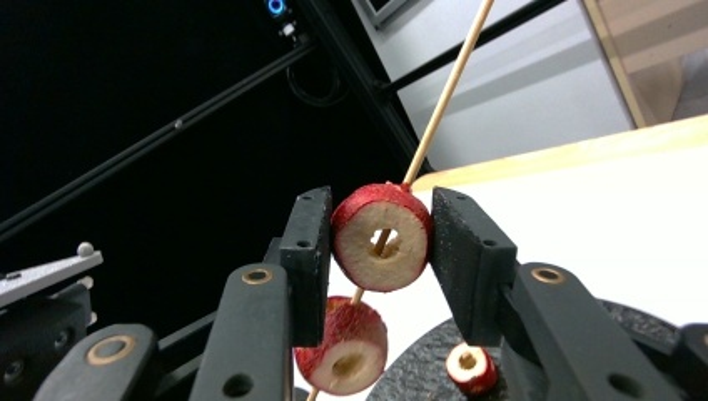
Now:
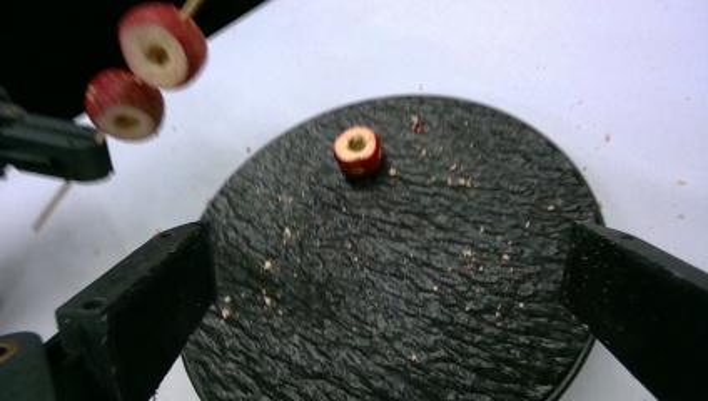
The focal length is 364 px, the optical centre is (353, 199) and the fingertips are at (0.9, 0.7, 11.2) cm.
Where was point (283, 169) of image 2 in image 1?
[402, 398]
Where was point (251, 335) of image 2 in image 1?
out of view
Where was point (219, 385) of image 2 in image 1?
out of view
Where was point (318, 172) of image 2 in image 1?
[437, 396]
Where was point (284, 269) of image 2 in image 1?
out of view
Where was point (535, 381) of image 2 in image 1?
out of view
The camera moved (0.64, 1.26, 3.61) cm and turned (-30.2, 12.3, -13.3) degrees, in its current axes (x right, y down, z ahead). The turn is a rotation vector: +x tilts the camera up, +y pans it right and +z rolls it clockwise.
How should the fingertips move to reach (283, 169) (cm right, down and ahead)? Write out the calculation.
Same point in image 1: (402, 398)
Lens distortion: small, but the point shifts too little to triangulate reliably
Depth ≈ 23.9 cm
Right of the camera = (x − centre x) × depth / focal length = (283 − 353) × 23.9 / 364 = -4.6 cm
Down from the camera = (y − centre y) × depth / focal length = (169 − 199) × 23.9 / 364 = -2.0 cm
From the fingertips = (right, down, depth) − fingertips = (-4.6, -2.0, 23.9) − (0.9, 0.7, 11.2) = (-5.5, -2.7, 12.7) cm
Between the fingers? no
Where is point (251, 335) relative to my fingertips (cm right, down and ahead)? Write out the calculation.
Same point in image 1: out of view, so can't triangulate
Depth ≈ 17.3 cm
Right of the camera = (x − centre x) × depth / focal length = (251 − 353) × 17.3 / 364 = -4.8 cm
Down from the camera = (y − centre y) × depth / focal length = (335 − 199) × 17.3 / 364 = 6.5 cm
From the fingertips = (right, down, depth) − fingertips = (-4.8, 6.5, 17.3) − (0.9, 0.7, 11.2) = (-5.7, 5.8, 6.1) cm
Between the fingers? no
